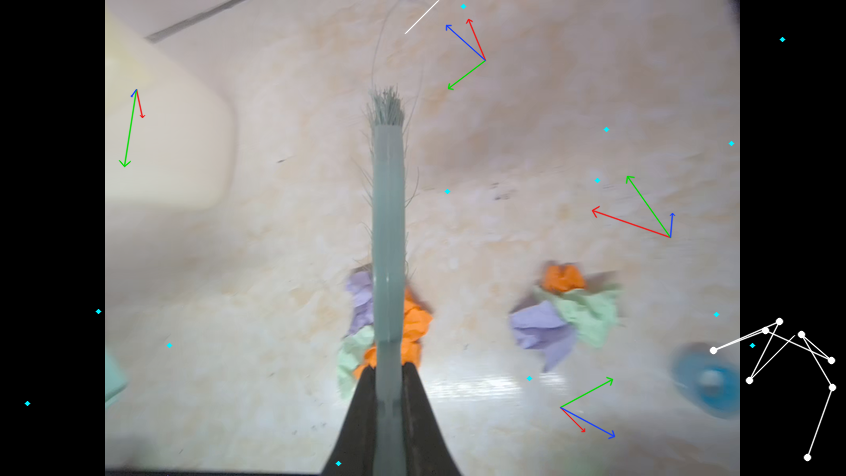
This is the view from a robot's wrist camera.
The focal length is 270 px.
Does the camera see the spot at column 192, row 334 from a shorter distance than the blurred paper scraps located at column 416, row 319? No.
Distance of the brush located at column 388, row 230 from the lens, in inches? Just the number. 2.9
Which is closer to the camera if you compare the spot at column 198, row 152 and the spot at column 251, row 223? spot at column 198, row 152
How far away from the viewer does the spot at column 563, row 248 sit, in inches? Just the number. 12.9
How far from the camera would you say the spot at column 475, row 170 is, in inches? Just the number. 13.6
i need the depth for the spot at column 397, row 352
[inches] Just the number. 3.2
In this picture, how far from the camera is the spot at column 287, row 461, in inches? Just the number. 13.9
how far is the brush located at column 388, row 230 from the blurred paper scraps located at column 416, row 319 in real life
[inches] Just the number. 10.7
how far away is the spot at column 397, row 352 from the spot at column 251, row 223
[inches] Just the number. 15.9
